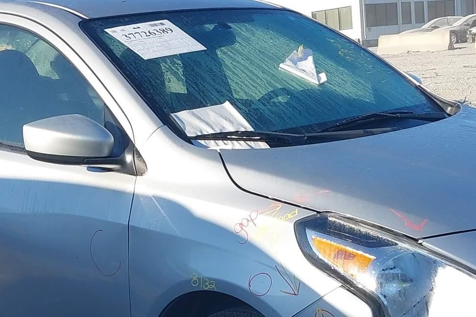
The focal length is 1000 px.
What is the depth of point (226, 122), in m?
3.77
